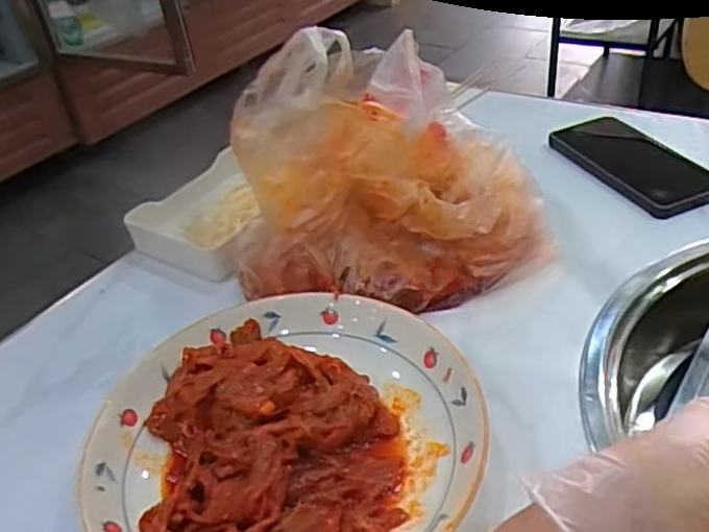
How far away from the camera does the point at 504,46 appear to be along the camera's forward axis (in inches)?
85.33

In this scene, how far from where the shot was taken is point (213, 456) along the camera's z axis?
393 mm

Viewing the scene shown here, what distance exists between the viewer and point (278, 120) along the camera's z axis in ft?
1.466

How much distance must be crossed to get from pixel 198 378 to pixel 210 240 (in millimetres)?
183

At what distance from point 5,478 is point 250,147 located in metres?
0.260

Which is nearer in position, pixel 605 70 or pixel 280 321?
pixel 280 321

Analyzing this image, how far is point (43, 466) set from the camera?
0.448 metres

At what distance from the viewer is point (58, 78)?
5.281 feet

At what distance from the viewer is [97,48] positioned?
1.650 meters

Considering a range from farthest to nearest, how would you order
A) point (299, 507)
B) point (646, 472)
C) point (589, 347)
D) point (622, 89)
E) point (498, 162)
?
1. point (622, 89)
2. point (498, 162)
3. point (589, 347)
4. point (299, 507)
5. point (646, 472)

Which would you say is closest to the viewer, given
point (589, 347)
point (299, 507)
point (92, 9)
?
point (299, 507)

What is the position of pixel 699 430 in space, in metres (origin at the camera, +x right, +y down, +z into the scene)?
(0.144, 0.069, 0.285)

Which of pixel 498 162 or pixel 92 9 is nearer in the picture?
pixel 498 162

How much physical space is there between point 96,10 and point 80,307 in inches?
50.18

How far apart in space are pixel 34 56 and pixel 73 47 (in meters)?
0.092

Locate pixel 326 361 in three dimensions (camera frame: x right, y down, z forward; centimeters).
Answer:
(-1.7, 5.8, 41.7)

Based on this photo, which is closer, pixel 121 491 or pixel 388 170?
pixel 121 491

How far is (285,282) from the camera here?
0.475m

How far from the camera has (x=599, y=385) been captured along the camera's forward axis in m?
0.447

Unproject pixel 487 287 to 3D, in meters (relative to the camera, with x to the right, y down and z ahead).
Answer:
(0.099, 0.016, 0.510)

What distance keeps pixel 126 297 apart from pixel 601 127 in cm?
46.7

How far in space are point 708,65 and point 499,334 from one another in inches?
22.74

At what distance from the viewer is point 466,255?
1.717ft
